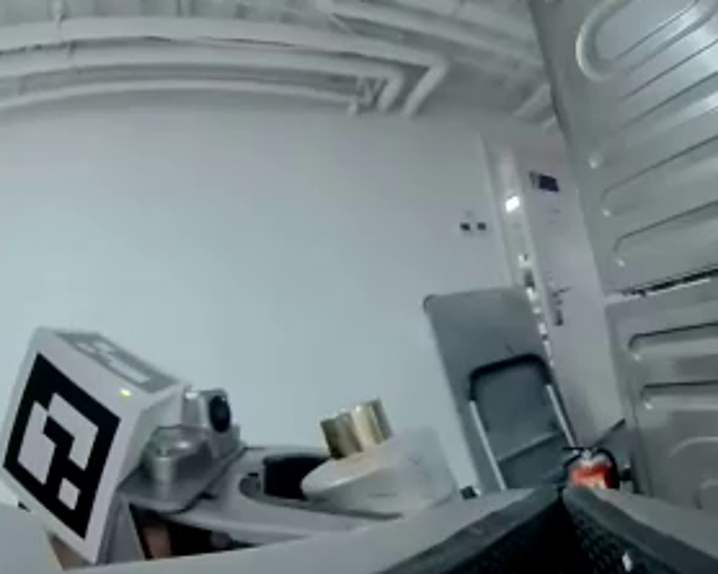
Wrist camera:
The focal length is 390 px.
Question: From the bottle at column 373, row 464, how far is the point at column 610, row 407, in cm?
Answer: 254.0 centimeters.

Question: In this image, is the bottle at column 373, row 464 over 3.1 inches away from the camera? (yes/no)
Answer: Yes.

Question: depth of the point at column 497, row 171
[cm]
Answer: 232.7 centimeters.

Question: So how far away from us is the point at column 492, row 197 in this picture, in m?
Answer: 2.289 meters.

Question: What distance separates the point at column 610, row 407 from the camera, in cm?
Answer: 204.9 centimeters.

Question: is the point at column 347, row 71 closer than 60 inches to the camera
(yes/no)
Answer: No.

